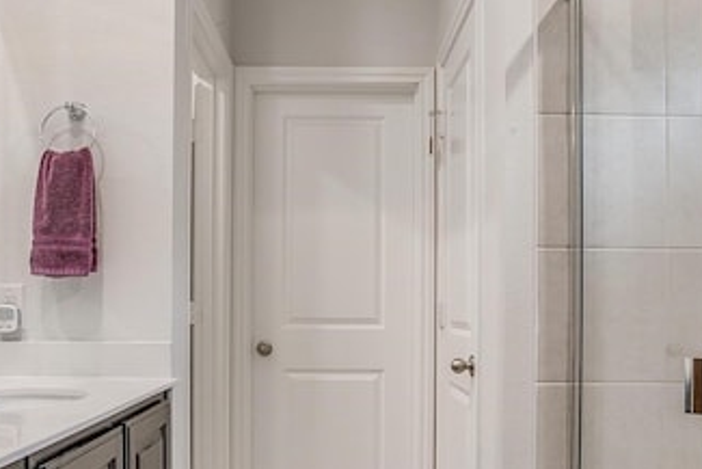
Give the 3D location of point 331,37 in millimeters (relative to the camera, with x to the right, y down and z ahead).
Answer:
(-78, -772, 2664)

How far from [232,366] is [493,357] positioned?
1.26m

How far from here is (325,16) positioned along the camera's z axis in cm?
268

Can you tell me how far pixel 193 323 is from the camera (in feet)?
7.79

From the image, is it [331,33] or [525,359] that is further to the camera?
[331,33]

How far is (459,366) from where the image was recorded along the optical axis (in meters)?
1.94

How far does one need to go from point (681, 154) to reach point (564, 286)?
1.31 feet

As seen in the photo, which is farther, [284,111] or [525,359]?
[284,111]

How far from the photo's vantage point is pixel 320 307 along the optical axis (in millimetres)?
2575

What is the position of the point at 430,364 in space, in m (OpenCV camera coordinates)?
(0.32, 0.52, 2.47)

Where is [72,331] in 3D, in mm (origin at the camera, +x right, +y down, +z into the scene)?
(-761, 270, 1696)

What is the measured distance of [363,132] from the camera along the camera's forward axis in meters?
2.68

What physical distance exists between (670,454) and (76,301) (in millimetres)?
1494

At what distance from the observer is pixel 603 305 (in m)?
1.40

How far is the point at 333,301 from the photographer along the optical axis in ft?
8.47

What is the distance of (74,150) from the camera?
1.74 metres

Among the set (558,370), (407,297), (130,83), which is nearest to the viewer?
(558,370)

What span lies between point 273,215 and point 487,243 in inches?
46.9

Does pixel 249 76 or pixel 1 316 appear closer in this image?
pixel 1 316

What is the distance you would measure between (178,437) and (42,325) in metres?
0.48

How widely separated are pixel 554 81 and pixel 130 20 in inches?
44.1

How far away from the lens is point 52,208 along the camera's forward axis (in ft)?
5.50

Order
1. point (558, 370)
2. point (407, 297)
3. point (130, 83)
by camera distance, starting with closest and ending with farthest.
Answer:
point (558, 370) → point (130, 83) → point (407, 297)
